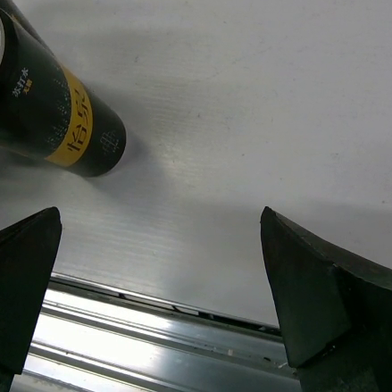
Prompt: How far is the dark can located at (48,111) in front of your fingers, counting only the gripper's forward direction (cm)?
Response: 5.1 cm.

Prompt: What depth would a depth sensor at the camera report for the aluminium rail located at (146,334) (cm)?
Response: 24.3 cm.

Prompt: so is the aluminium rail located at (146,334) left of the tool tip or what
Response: Yes.

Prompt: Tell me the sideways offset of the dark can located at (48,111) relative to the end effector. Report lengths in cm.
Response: Left: 5.5 cm.

